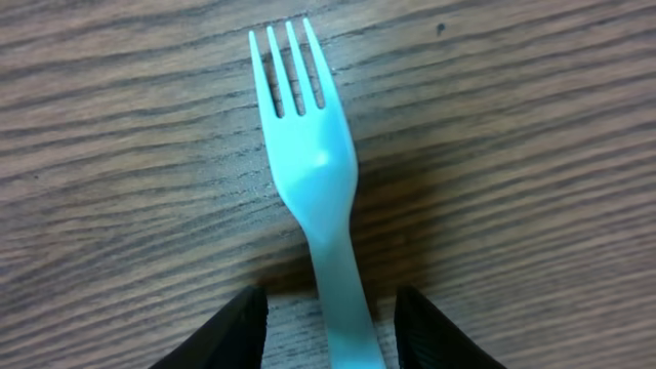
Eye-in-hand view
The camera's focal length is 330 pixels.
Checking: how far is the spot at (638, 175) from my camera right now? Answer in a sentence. The camera sees the spot at (638, 175) at a depth of 101 millimetres.
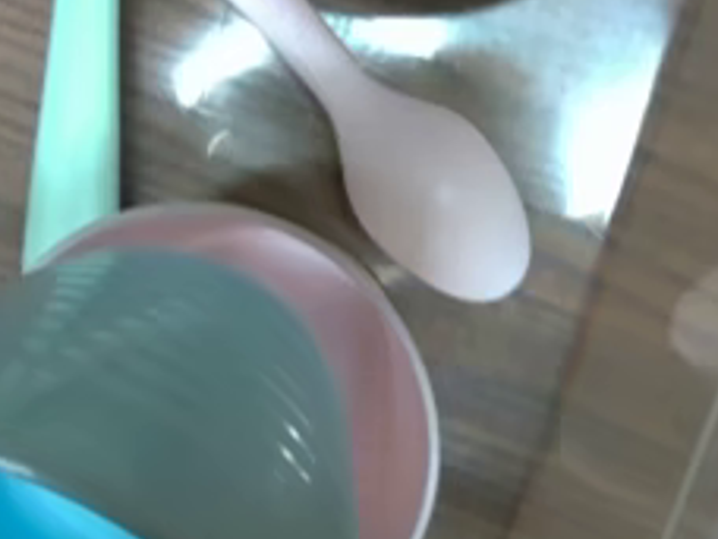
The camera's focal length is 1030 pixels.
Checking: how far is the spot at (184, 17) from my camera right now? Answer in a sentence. The camera sees the spot at (184, 17) at a depth of 240 millimetres.
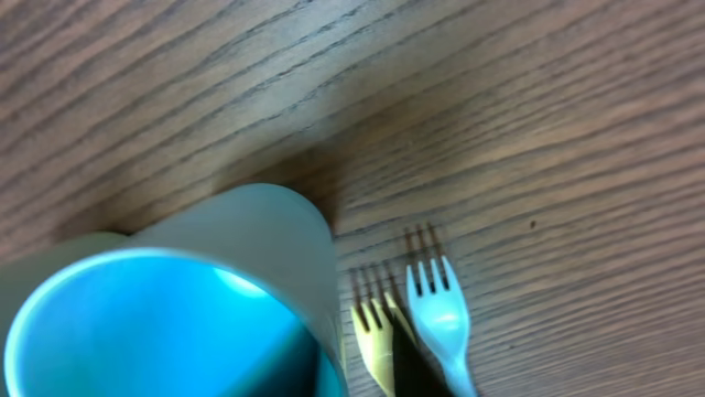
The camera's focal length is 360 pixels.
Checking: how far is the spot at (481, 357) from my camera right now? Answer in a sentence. The camera sees the spot at (481, 357) at a depth of 175 millimetres.
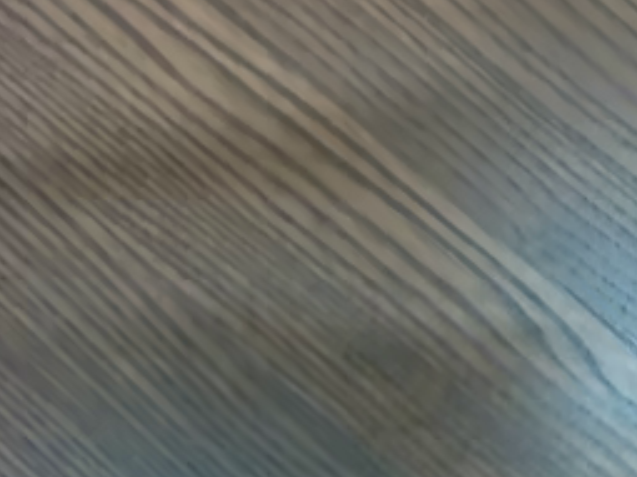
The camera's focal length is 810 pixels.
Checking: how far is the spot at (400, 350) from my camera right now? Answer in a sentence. The camera sees the spot at (400, 350) at a depth of 234 millimetres.
